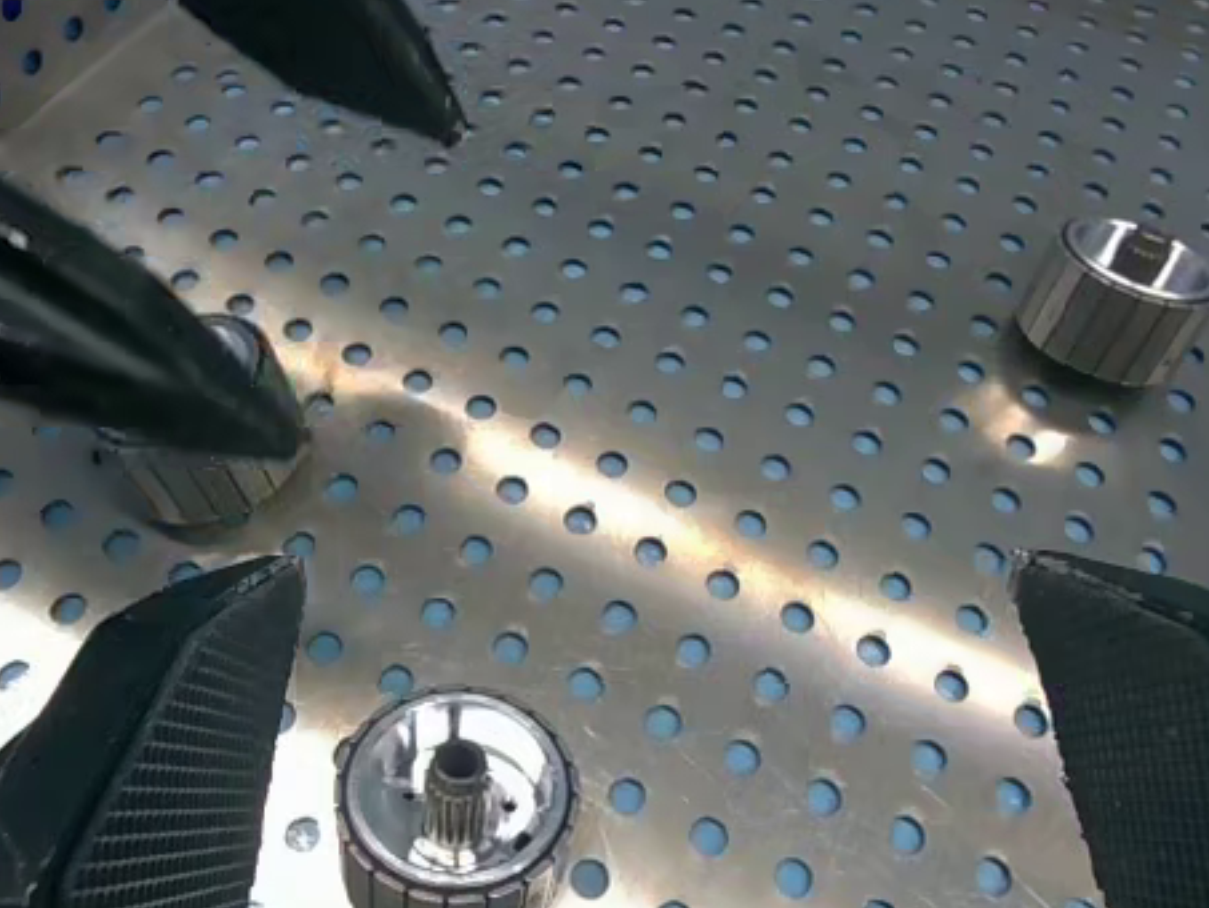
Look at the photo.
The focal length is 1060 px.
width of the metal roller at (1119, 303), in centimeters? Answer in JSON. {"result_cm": 3.6}
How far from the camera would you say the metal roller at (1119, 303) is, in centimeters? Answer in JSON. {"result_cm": 22.5}
